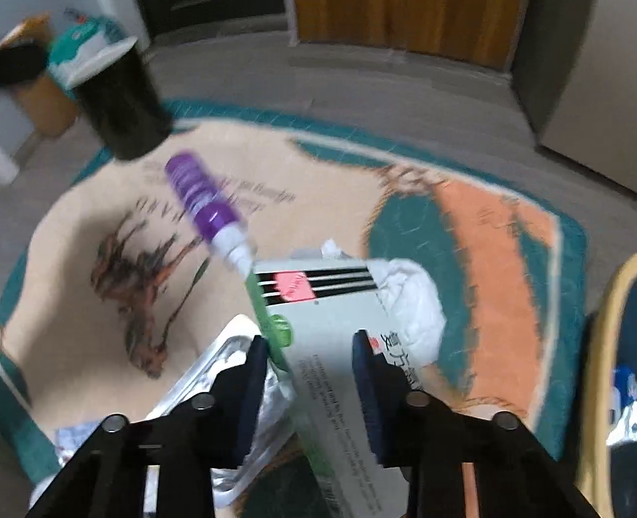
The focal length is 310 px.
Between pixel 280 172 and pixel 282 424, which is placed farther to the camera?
pixel 280 172

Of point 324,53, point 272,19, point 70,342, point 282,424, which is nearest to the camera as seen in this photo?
point 282,424

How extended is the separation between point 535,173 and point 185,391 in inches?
28.45

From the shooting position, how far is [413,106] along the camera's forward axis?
64.2 centimetres

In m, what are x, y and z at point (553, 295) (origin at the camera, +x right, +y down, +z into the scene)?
(0.162, 0.024, 0.163)

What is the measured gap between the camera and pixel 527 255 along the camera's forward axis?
0.18 metres

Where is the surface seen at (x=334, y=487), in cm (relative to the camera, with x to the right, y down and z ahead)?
(0.7, 9.0, 9.6)

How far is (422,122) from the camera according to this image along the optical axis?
61.2cm

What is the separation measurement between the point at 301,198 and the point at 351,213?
0.129 feet

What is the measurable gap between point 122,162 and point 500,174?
0.64 m

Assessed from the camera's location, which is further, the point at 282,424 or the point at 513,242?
the point at 513,242

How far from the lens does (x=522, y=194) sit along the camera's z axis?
20.4 centimetres

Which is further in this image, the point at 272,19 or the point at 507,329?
the point at 272,19

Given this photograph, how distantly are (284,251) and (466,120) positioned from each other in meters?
0.65

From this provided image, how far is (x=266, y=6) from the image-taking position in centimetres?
98.2

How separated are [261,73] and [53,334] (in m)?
0.85

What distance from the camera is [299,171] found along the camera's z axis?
235 mm

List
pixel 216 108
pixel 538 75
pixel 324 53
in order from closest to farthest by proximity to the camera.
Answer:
pixel 216 108, pixel 538 75, pixel 324 53

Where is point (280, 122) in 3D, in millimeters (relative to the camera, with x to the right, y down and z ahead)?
(-34, -127, 263)

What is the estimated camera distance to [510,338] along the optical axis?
0.514 ft

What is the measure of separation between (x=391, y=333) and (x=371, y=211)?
0.10 m

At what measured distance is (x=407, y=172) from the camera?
225 mm

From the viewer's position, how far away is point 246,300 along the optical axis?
0.19 metres
